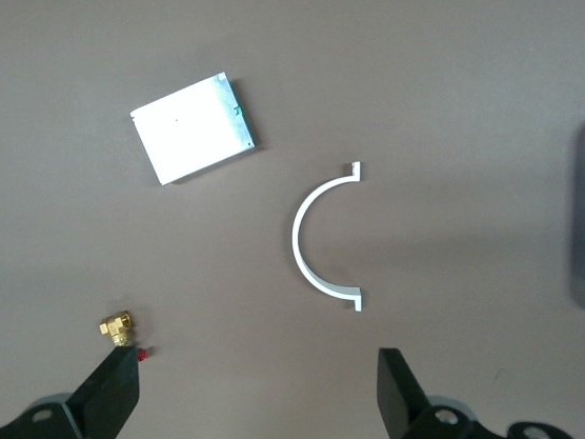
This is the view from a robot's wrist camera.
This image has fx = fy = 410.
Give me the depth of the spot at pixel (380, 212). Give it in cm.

55.7cm.

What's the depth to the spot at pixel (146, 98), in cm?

53.7cm.

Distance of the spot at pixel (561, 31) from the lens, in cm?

52.3cm.

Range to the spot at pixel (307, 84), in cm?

53.4cm.

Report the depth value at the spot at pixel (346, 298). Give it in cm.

55.0cm.

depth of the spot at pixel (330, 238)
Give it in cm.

56.3cm.

